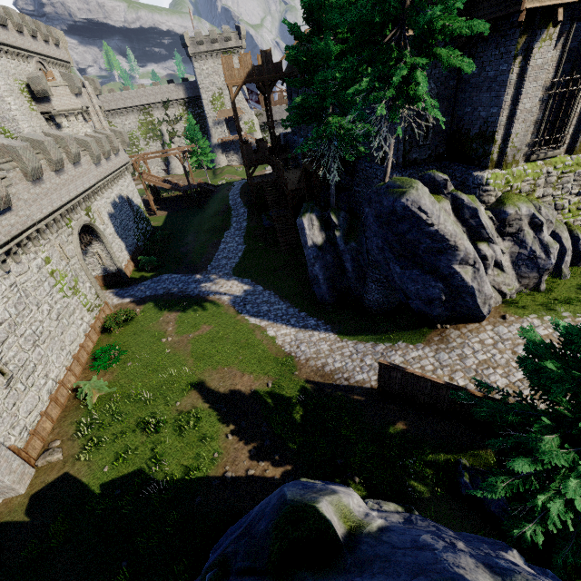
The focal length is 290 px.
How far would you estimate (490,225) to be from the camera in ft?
42.3

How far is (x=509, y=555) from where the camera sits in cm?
584

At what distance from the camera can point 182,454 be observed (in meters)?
12.7

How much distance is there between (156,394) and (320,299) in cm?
1168

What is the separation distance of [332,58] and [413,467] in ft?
57.8

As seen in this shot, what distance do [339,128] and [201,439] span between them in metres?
16.5

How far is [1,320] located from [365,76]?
18.7m

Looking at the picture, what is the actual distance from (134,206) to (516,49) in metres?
35.6

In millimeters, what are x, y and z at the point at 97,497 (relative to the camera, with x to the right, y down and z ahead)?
(-7808, 8359, 11758)

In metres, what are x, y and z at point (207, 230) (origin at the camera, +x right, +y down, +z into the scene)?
(-9.63, -7.00, 33.69)

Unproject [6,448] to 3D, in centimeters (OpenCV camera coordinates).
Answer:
(-1173, 651, 1201)

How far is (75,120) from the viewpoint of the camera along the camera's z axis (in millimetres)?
35094

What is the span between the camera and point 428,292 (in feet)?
44.2

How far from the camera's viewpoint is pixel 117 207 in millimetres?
29438

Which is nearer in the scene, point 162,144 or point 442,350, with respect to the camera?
point 442,350

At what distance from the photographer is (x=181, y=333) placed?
786 inches

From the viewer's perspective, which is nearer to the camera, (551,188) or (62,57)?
(551,188)

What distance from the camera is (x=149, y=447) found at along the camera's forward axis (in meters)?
13.2

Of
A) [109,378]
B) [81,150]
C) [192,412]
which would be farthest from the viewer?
[81,150]

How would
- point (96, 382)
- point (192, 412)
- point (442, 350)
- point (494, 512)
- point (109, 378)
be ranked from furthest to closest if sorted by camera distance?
1. point (109, 378)
2. point (96, 382)
3. point (192, 412)
4. point (442, 350)
5. point (494, 512)

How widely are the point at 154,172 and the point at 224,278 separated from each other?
53.7 meters

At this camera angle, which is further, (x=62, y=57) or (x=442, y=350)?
(x=62, y=57)

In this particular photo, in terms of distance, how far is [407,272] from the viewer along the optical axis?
1366 centimetres
